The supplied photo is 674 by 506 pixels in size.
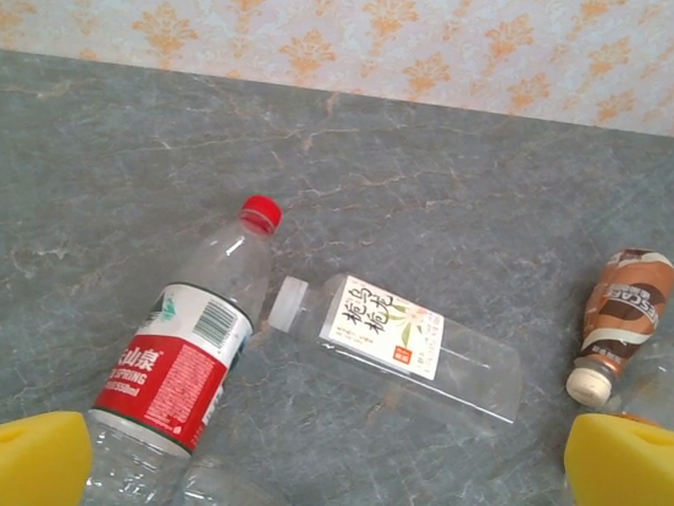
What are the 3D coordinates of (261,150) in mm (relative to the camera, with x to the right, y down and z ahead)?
(-73, -99, 464)

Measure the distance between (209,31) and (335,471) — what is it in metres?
0.41

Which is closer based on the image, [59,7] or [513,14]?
[59,7]

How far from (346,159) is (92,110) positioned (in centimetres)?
24.3

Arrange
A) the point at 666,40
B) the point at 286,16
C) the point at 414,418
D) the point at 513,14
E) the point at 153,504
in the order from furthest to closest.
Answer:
the point at 666,40, the point at 513,14, the point at 286,16, the point at 414,418, the point at 153,504

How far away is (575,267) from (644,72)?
28.7cm

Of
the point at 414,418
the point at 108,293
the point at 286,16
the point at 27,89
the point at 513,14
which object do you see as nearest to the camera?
the point at 108,293

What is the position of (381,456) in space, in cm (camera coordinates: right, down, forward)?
(3.2, 14.8, 34.9)

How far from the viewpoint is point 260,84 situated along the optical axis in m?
0.51

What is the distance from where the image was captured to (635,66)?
596 mm

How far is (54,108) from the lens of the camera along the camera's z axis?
415mm

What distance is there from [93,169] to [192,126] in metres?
0.10

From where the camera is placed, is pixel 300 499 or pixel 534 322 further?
pixel 534 322

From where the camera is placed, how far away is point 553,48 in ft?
1.81

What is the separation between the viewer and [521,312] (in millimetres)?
461

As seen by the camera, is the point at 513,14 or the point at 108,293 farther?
the point at 513,14

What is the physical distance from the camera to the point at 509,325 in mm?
449

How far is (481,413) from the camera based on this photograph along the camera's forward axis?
345 mm

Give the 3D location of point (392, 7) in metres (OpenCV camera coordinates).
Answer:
(0.055, -0.242, 0.477)

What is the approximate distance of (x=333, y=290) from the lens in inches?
13.96

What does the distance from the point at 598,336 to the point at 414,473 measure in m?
0.21

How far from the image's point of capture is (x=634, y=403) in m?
0.39

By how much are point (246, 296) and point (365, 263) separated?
0.458 feet
